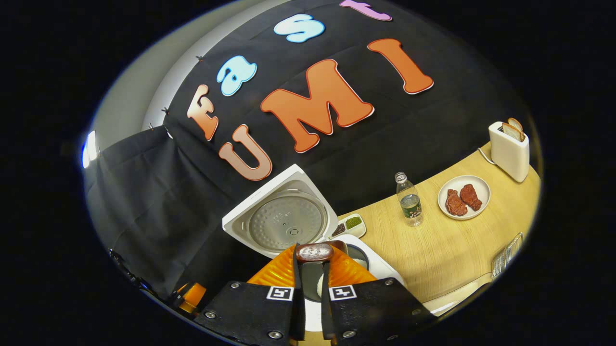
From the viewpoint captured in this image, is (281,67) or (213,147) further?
(213,147)

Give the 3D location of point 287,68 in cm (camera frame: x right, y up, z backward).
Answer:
(-8.4, 50.2, -47.6)

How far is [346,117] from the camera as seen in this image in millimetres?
539

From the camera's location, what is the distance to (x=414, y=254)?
320 mm

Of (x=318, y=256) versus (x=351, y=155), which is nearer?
(x=318, y=256)

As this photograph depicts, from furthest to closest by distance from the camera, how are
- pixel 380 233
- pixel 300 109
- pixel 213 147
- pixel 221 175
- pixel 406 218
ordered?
pixel 221 175 > pixel 213 147 > pixel 300 109 > pixel 380 233 > pixel 406 218

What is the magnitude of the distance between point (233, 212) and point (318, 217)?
0.655ft

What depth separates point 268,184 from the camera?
31.0 centimetres

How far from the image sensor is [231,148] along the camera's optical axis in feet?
2.52

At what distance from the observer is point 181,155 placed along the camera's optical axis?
33.60 inches

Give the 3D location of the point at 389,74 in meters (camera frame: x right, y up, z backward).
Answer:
(0.309, 0.443, -0.400)

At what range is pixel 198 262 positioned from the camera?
54.7 cm

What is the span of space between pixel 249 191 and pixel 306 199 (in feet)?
2.32

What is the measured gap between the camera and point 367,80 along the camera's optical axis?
0.44m

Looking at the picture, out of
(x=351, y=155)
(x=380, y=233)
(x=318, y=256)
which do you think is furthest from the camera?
(x=351, y=155)

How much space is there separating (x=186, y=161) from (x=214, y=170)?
0.27 meters

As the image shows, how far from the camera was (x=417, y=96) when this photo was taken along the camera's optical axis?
41.3cm

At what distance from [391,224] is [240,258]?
861 mm

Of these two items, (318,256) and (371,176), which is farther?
(371,176)

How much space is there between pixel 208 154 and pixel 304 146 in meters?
0.69

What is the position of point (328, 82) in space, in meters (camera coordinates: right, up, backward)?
(0.078, 0.403, -0.477)

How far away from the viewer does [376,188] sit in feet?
2.21
